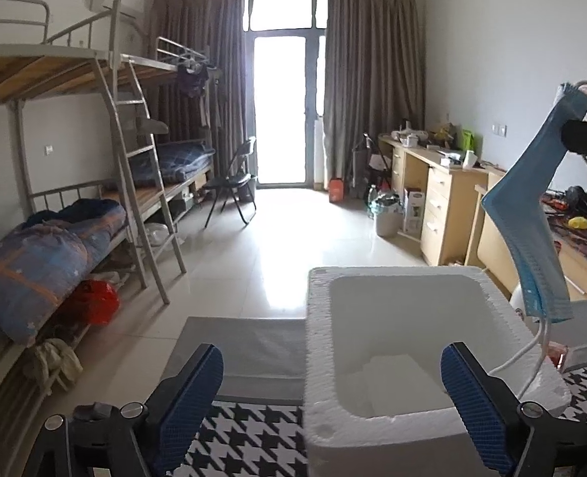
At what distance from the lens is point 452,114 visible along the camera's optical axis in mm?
2309

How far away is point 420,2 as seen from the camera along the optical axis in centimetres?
245.5

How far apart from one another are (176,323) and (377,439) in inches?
59.33

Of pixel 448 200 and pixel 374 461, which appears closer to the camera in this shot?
pixel 374 461

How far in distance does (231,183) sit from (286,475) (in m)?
2.614

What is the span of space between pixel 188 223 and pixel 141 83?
1.378 m

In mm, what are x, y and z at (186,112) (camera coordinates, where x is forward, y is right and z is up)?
(3053, -1197, 1380)

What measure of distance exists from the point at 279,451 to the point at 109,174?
120.04 inches

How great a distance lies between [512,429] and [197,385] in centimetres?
9.3

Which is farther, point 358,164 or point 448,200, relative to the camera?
point 358,164

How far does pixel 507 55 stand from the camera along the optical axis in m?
1.375

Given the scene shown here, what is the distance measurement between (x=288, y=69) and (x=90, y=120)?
2083 millimetres

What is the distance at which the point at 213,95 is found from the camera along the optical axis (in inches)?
111.81

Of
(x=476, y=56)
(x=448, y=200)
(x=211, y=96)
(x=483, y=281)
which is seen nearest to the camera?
(x=483, y=281)

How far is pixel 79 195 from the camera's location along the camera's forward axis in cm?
151.9

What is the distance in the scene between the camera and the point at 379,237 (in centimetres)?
231.4

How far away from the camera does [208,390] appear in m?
0.094

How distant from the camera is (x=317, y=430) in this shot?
12.2cm

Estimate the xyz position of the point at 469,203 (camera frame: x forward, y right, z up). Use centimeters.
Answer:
(147.2, 93.8, 20.2)

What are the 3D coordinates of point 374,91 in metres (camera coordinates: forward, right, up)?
(2.937, 0.807, 1.563)

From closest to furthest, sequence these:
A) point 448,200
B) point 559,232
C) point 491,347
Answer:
point 491,347
point 559,232
point 448,200

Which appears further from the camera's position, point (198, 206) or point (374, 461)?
point (198, 206)

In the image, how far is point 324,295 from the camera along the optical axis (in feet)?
0.721
